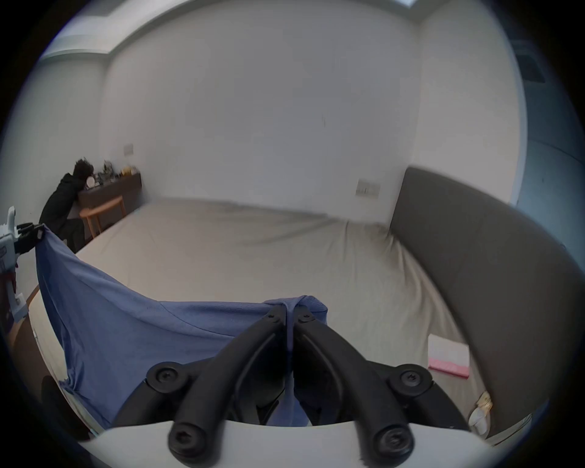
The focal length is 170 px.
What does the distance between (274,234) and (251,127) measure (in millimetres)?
752

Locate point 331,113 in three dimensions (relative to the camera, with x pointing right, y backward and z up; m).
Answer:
(0.250, -0.934, 0.784)

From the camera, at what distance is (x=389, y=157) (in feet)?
3.37

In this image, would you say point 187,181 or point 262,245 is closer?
point 262,245

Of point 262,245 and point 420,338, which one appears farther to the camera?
point 262,245

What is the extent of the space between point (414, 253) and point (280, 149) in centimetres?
108.3

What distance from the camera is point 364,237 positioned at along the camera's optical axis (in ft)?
3.32

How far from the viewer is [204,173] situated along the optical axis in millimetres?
1173

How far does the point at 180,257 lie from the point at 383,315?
0.85 metres

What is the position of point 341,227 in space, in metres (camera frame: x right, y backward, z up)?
(0.318, -1.105, 0.045)

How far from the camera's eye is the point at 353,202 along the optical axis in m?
1.21

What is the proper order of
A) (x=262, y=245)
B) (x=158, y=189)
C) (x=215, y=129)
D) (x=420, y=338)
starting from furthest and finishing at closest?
1. (x=158, y=189)
2. (x=215, y=129)
3. (x=262, y=245)
4. (x=420, y=338)

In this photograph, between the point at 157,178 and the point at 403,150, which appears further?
the point at 157,178

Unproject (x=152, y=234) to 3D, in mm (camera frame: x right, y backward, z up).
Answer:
(-795, -770, 1)

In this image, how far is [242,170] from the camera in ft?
3.79

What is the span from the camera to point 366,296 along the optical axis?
1.949 ft

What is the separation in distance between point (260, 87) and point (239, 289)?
3.943ft

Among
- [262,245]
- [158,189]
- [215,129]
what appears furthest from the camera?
[158,189]

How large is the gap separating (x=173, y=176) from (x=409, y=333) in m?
1.79

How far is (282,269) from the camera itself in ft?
2.26

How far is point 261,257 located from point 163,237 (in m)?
0.56

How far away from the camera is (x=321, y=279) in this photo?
2.165ft

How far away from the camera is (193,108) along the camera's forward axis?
922 millimetres
